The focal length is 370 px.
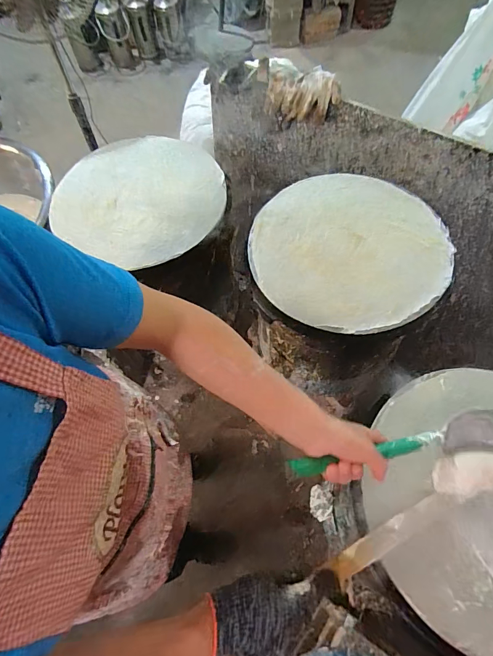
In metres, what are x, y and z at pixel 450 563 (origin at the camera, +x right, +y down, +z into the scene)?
(0.265, 0.307, 0.482)

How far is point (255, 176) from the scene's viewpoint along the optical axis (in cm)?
122.1

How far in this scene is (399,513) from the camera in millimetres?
505

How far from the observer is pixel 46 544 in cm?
27.7

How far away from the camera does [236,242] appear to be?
1455mm

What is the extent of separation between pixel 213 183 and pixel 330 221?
27.0 cm

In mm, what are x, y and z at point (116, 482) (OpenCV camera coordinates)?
(-124, 147, 354)

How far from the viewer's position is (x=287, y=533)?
1.223m

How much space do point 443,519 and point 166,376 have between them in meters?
1.177

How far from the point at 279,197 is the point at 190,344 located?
0.492 metres

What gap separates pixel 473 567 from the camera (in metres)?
0.480

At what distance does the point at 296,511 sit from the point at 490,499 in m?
0.872

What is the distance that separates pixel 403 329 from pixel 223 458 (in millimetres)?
940

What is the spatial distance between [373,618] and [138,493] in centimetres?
114.0

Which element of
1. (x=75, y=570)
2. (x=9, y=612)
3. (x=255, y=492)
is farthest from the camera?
(x=255, y=492)

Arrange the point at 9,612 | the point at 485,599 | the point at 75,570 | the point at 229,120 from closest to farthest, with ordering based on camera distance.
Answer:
the point at 9,612 < the point at 75,570 < the point at 485,599 < the point at 229,120

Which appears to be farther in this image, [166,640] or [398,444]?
[398,444]

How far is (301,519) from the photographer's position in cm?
124.3

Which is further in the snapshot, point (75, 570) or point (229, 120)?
point (229, 120)

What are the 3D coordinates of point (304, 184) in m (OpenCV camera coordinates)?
(0.125, -0.308, 0.797)

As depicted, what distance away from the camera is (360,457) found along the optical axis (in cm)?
41.8

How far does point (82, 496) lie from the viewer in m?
0.311
